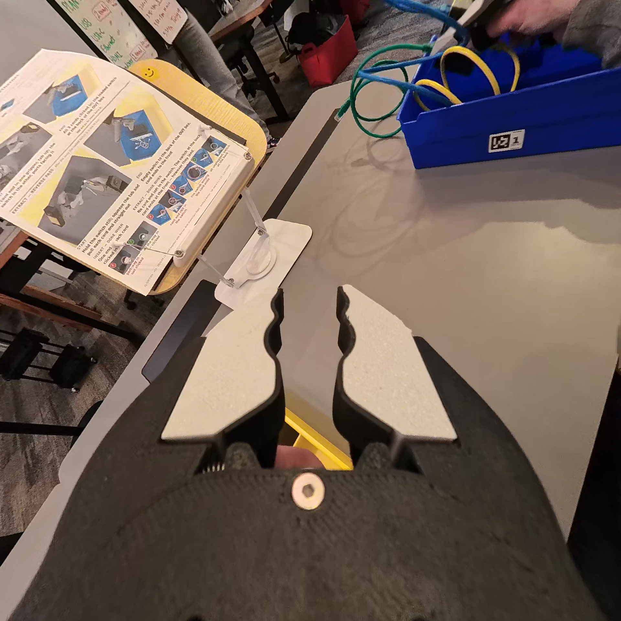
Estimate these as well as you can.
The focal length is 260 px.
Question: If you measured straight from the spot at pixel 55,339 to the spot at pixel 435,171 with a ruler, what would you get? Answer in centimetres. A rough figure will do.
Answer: around 361cm

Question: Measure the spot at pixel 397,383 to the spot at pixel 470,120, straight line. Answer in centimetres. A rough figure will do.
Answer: around 46cm

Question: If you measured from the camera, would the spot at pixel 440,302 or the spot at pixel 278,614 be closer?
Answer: the spot at pixel 278,614

